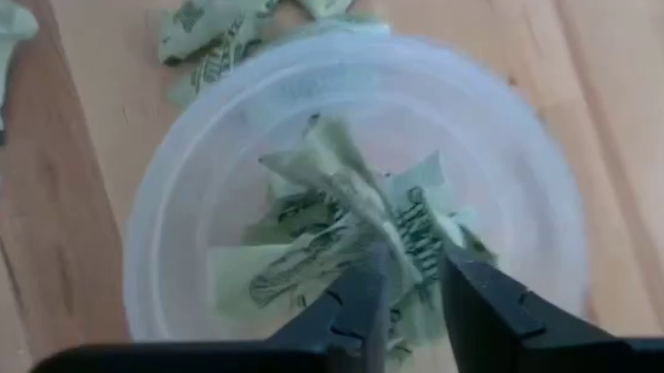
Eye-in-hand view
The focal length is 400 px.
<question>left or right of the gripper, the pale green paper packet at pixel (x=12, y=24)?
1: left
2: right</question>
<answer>1</answer>
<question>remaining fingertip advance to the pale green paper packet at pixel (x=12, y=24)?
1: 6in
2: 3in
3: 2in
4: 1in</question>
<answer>2</answer>
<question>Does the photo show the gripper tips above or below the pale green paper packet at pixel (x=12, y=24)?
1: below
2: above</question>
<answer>1</answer>
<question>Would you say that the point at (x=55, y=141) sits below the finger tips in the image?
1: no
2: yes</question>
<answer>1</answer>
